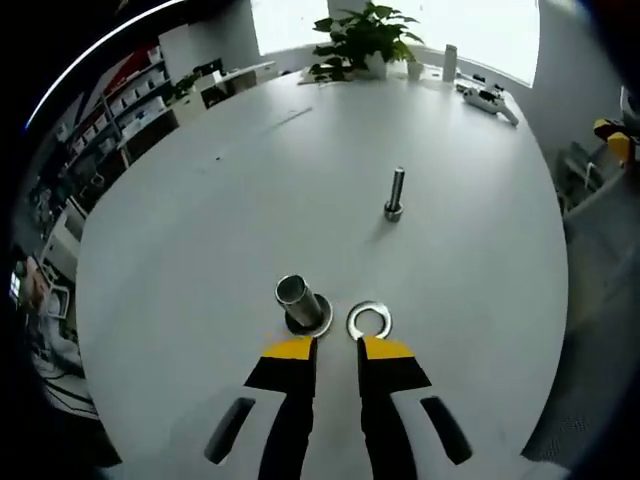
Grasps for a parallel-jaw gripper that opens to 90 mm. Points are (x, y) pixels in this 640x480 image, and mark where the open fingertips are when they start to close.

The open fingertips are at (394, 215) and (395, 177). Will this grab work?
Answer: Yes

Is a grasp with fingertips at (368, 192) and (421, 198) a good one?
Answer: Yes

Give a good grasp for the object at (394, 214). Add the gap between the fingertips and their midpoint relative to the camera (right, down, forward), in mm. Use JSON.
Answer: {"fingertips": [[377, 194], [413, 196]], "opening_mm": 34, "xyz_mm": [58, -46, 192]}

